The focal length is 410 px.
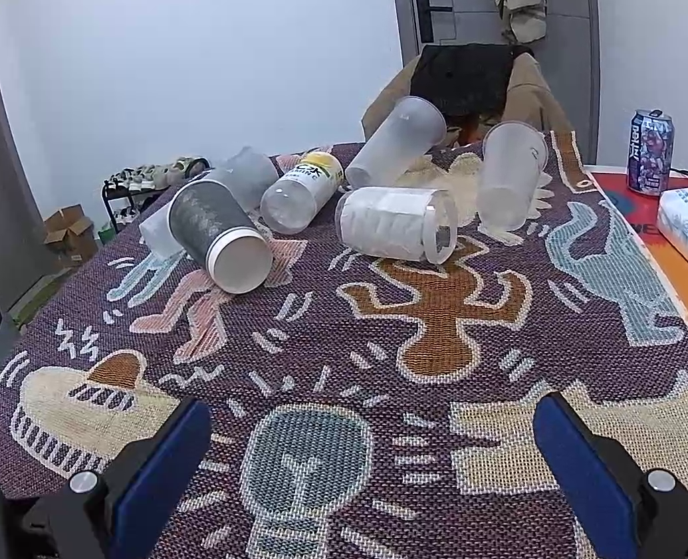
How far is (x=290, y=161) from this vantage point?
627mm

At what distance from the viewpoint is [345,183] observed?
1.909ft

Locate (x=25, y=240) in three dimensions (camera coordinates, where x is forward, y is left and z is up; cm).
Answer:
(217.2, 220.3, 26.1)

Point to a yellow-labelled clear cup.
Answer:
[301,197]

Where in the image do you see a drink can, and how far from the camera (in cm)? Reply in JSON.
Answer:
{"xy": [650, 153], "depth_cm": 40.2}

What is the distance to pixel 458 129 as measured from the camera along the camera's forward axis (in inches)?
39.19

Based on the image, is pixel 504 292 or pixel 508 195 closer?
pixel 504 292

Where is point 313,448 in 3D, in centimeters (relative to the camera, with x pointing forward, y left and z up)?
(23.0, 1.9, -10.2)

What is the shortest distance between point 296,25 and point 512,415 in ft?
5.97

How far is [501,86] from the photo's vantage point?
85.9 cm

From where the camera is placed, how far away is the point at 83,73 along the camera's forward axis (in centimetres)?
173.5

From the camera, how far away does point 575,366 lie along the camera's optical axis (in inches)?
9.42

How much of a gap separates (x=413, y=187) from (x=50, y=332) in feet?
1.59

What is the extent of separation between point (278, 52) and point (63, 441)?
5.900ft

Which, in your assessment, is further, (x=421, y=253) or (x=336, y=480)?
(x=421, y=253)

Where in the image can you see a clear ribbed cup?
[394, 223]

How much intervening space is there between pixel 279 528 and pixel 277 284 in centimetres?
24.1

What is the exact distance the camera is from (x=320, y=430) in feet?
0.79

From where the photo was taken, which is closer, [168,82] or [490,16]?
[490,16]

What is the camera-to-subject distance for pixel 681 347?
0.716 feet
